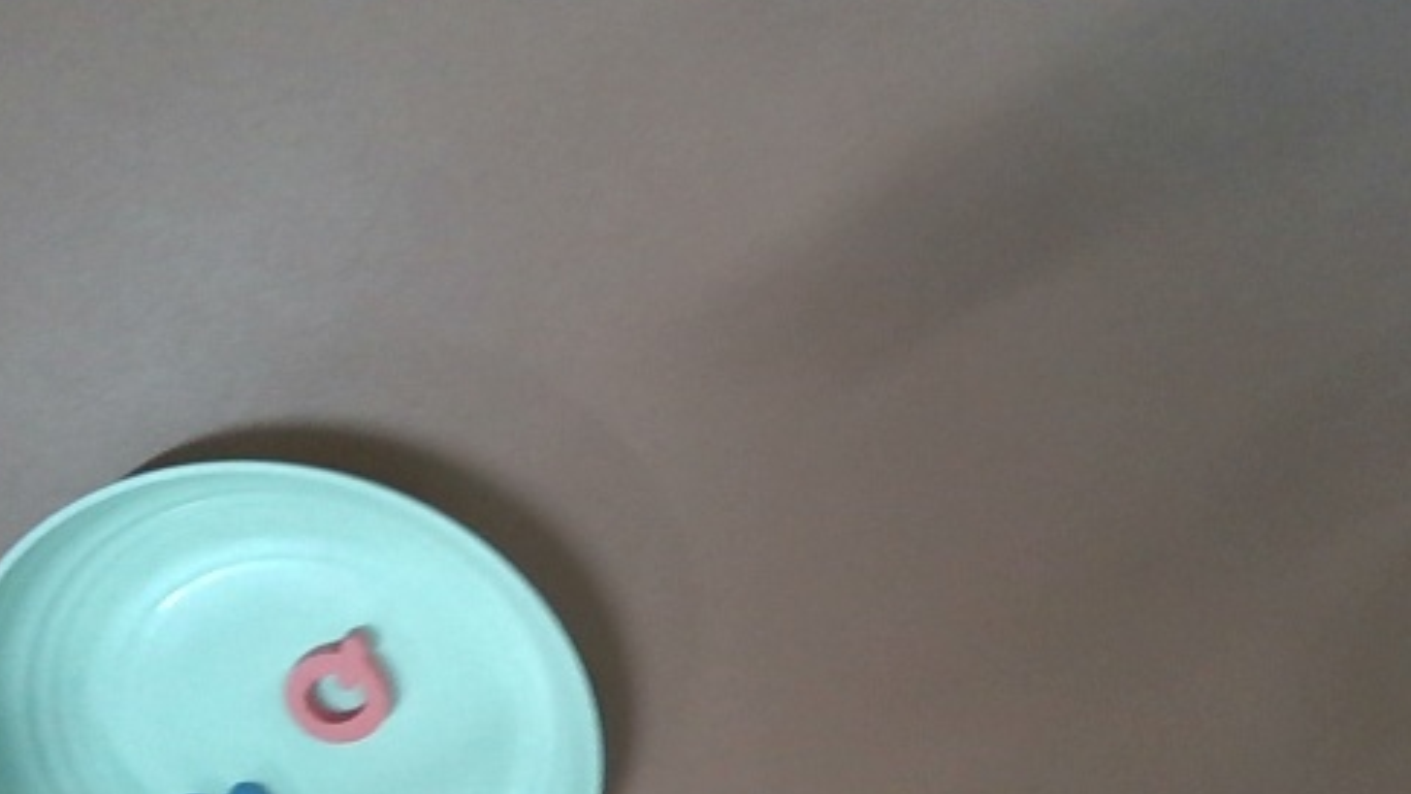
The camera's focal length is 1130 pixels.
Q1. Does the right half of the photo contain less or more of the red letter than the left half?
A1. Less

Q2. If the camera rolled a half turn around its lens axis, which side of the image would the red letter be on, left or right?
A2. Right

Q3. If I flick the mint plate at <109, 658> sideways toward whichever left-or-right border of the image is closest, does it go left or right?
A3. Left

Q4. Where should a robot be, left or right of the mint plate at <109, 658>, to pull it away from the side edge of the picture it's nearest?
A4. Right

